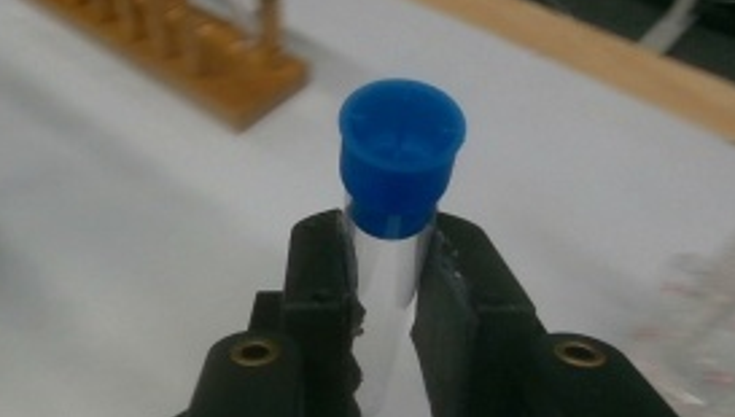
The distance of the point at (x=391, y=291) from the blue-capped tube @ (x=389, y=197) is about 0.022 metres.
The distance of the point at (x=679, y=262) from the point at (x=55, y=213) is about 0.330 metres.
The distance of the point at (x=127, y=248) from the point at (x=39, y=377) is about 0.074 metres.
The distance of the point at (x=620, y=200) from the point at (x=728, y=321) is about 0.147 metres.
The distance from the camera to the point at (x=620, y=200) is 0.342 metres.
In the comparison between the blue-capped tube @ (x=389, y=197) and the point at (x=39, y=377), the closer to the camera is the blue-capped tube @ (x=389, y=197).
